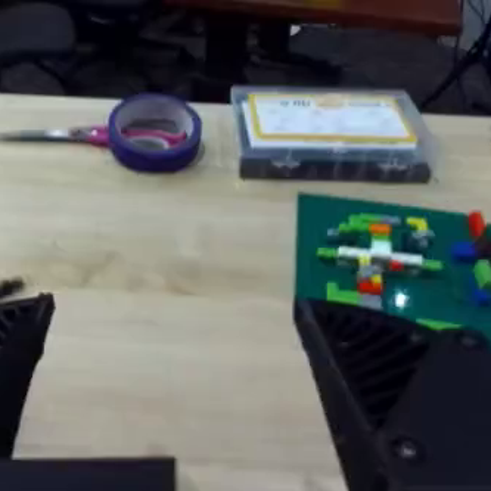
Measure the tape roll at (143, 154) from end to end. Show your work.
Physical size ~ 9.2 cm
Endpoints: (109, 132), (201, 132)
Apparent size = 201 - 109 = 92 px
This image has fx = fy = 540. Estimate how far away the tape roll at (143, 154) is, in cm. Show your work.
Distance from the camera = focal length * physical size / apparent size = 540 * 9.2 / 92 = 54.0 cm
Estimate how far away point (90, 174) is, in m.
0.536
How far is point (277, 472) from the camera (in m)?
0.319
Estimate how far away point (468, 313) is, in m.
0.406
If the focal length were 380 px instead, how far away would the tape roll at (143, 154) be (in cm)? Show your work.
Distance from the camera = focal length * physical size / apparent size = 380 * 9.2 / 92 = 38.0 cm
